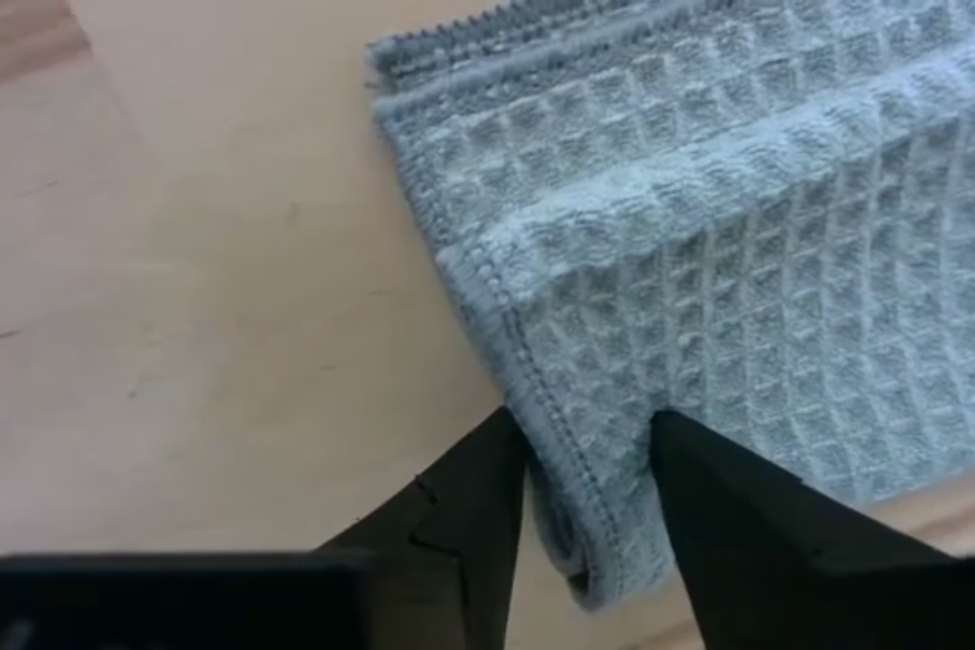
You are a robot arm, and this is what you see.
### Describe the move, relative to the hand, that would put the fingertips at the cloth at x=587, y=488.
left by 0.2 cm, down by 0.3 cm, back by 1.3 cm

